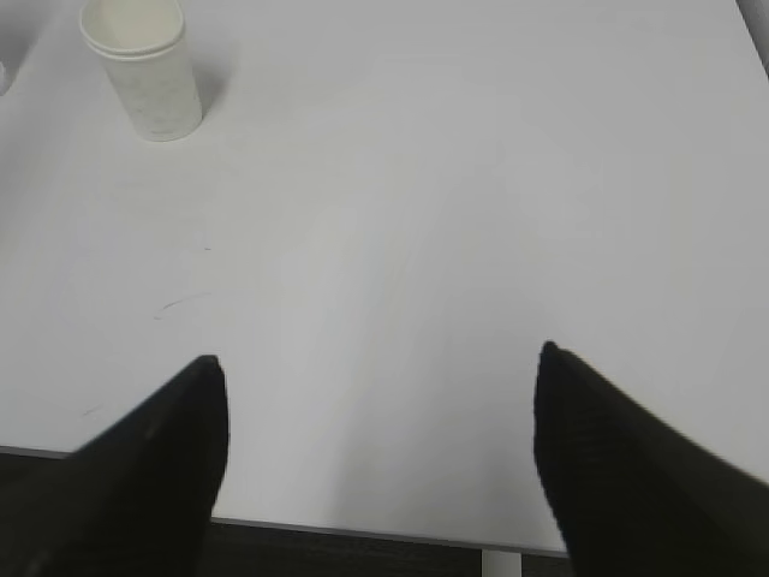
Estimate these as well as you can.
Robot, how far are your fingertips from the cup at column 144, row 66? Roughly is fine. Close to 13 inches.
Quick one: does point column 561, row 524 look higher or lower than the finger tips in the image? Point column 561, row 524 is lower in the image.
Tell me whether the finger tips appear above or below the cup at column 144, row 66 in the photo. In the photo, the finger tips are below the cup at column 144, row 66.
